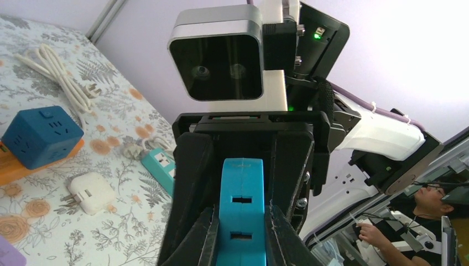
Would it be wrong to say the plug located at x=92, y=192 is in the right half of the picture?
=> yes
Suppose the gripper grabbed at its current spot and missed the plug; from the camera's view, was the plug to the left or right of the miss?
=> left
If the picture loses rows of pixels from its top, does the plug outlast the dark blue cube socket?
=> yes
